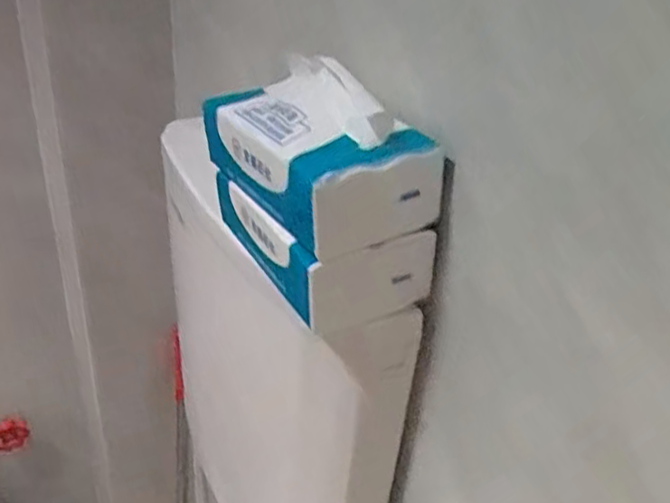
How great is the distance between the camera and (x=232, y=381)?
1022 millimetres

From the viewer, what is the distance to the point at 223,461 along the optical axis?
1.125 m

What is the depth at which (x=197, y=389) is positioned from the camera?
1.049 m

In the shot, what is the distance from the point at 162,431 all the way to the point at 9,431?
0.980ft

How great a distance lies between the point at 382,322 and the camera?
441 millimetres

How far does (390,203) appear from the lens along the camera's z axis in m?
0.395

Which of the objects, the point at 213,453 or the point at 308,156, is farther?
the point at 213,453

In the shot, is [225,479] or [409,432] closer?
[409,432]

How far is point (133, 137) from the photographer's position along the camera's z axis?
1038mm

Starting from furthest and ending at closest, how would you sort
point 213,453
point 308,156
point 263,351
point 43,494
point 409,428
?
1. point 43,494
2. point 213,453
3. point 263,351
4. point 409,428
5. point 308,156

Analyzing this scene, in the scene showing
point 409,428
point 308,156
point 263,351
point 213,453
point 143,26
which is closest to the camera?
point 308,156

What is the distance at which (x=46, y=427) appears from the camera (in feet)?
4.160

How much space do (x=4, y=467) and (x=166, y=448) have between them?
0.984 ft

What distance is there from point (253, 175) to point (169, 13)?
323 millimetres

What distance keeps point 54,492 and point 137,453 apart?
0.177 meters

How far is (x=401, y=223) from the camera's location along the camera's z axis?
1.338ft

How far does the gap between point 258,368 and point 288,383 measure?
55mm

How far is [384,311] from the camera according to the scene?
436 mm

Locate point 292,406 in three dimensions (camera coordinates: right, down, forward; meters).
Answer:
(-0.067, 0.244, 1.046)

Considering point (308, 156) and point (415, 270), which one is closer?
point (308, 156)

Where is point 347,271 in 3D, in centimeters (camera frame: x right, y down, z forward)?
(0.8, 1.3, 41.1)

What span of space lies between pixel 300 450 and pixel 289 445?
0.067 ft

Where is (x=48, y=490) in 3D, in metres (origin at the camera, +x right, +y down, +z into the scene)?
(-0.573, 0.478, 1.327)
